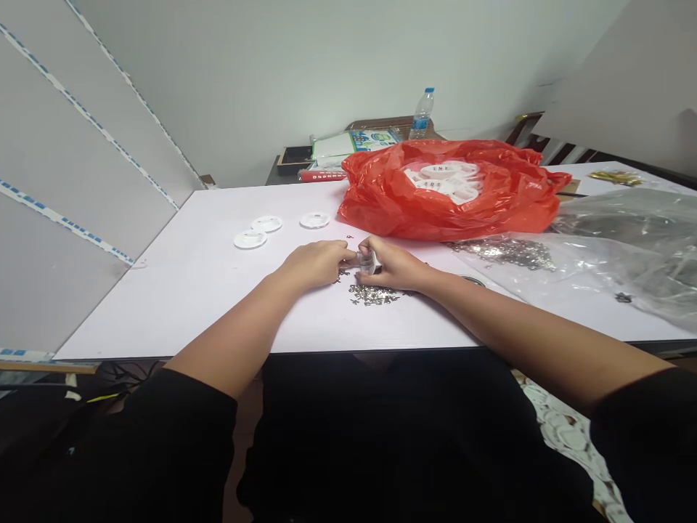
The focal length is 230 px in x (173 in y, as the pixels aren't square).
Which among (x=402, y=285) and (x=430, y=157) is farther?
(x=430, y=157)

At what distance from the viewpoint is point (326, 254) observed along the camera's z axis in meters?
0.310

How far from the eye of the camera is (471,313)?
28.6 cm

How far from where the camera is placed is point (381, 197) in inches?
15.66

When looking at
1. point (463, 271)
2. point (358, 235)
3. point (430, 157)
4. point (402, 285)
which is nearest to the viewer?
point (402, 285)

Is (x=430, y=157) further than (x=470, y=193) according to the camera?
Yes

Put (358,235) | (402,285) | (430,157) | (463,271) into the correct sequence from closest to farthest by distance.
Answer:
(402,285) < (463,271) < (358,235) < (430,157)

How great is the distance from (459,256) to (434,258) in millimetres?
43

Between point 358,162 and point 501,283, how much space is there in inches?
16.20

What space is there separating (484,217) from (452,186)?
15.9 centimetres

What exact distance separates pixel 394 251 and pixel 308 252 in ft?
0.404

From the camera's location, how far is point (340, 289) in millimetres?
364

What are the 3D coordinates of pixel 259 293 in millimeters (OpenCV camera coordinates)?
(-112, 54, 273)

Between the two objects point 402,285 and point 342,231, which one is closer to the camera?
point 402,285

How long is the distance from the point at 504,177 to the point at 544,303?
10.85 inches

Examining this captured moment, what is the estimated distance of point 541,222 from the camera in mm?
429

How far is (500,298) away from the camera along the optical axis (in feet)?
0.942

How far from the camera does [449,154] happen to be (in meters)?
0.544

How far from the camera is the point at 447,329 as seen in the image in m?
0.323

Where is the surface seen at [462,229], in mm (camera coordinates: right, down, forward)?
(180, -69, 393)

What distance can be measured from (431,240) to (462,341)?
23.4cm

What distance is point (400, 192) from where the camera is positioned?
1.171 ft

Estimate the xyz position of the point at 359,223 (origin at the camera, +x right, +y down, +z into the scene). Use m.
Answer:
(0.020, -0.105, 0.479)
